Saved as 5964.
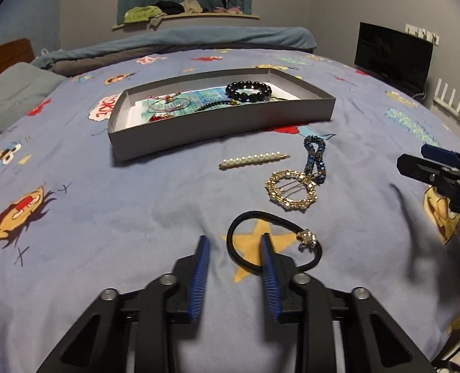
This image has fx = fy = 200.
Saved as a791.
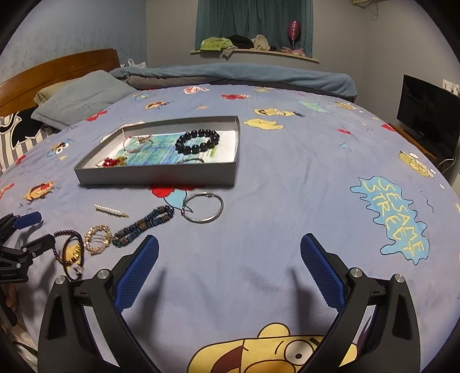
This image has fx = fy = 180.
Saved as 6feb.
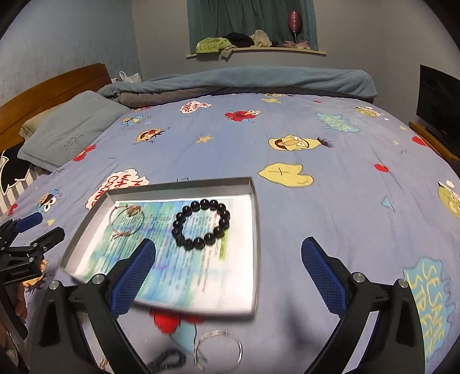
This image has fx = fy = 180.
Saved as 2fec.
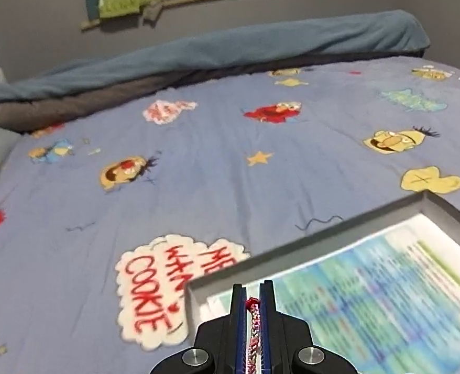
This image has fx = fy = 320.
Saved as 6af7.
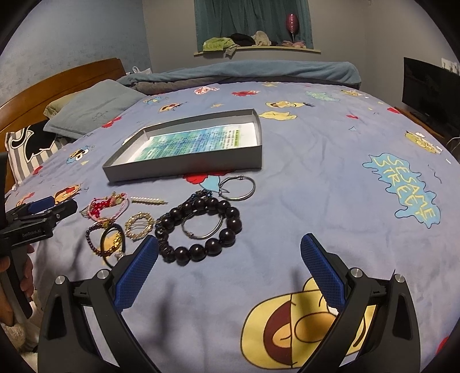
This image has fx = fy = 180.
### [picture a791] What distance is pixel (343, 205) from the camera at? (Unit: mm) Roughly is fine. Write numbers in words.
one hundred eighty-five millimetres

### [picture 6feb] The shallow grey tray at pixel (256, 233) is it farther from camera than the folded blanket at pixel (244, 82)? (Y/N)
N

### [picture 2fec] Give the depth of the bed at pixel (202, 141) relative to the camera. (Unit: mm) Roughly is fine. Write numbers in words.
six hundred thirty-four millimetres

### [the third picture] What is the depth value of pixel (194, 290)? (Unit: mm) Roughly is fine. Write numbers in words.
one hundred eighty-two millimetres

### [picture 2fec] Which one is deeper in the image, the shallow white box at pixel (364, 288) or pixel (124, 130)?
pixel (124, 130)

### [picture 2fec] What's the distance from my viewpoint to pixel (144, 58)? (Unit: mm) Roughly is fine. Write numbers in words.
nine hundred eighty-five millimetres

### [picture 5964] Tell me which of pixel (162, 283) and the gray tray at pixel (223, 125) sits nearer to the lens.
pixel (162, 283)

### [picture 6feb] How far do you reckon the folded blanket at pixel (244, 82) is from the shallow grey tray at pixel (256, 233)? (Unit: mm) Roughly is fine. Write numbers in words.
nine hundred thirty-eight millimetres

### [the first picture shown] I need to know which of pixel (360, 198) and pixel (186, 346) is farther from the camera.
pixel (360, 198)

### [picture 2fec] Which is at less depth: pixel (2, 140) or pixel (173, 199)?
pixel (173, 199)

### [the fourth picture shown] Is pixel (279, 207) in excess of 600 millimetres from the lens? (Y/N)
N

